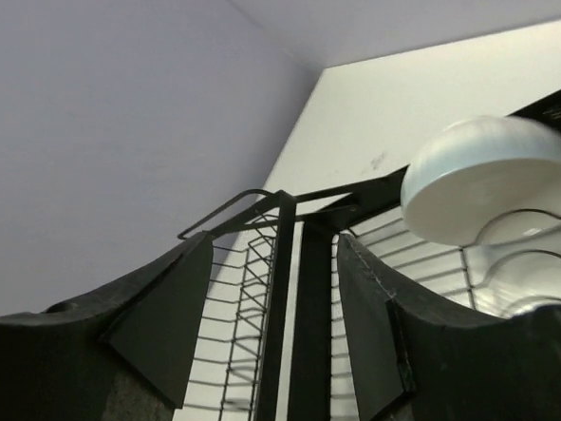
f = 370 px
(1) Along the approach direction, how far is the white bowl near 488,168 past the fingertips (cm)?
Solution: 7.7 cm
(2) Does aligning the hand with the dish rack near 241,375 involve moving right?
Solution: no
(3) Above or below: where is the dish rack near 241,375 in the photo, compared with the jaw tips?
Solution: below
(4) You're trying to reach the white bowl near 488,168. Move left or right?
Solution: right
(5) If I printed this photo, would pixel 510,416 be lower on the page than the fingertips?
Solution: yes
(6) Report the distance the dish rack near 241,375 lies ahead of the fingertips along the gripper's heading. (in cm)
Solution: 4.9 cm
